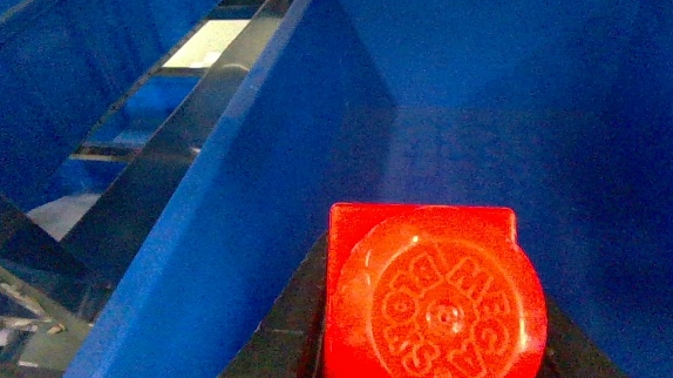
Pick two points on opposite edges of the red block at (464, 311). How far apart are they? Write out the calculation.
Real size ~ 3.1 cm
Edge pixels: (326, 308), (546, 313)
Apparent size = sqrt((546 - 326)**2 + (313 - 308)**2) = 220 px
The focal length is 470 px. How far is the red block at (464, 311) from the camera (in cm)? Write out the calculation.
Depth = focal length * real size / apparent size = 470 * 3.1 / 220 = 6.6 cm
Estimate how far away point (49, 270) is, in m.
0.356
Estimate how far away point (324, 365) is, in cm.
7.3
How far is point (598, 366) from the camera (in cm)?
6.6
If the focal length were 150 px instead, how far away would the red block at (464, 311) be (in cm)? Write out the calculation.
Depth = focal length * real size / apparent size = 150 * 3.1 / 220 = 2.1 cm
